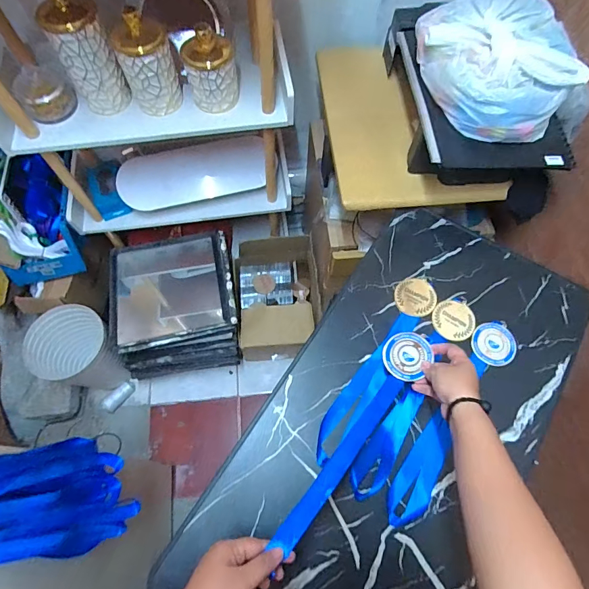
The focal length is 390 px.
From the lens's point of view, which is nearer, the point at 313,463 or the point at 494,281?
the point at 313,463

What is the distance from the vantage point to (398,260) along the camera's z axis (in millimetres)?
745

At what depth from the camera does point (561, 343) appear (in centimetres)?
68.1

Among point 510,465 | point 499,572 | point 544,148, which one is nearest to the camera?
point 499,572

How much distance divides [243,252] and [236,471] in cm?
87.6

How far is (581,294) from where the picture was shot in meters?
0.707

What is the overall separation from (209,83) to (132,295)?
103.4 centimetres

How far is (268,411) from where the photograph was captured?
2.083 ft

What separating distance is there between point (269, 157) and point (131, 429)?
981mm

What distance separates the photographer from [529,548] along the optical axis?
0.346 metres

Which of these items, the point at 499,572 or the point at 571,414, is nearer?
the point at 499,572

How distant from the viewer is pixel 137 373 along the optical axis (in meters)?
1.268

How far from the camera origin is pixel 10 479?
0.513m

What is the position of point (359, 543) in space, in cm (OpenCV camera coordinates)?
(9.4, 36.0, 56.5)

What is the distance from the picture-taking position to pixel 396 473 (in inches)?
23.64

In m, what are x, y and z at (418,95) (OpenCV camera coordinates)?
(0.226, -0.363, 0.712)

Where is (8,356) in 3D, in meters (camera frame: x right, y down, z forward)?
(-0.949, 0.205, 1.295)

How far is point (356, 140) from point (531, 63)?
1.128 feet

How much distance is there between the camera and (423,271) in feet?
2.421

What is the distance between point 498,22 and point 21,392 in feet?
5.148

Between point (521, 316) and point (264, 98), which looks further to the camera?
point (264, 98)

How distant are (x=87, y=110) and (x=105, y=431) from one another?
96.7 centimetres

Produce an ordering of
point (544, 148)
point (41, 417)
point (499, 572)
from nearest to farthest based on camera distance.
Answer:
1. point (499, 572)
2. point (544, 148)
3. point (41, 417)
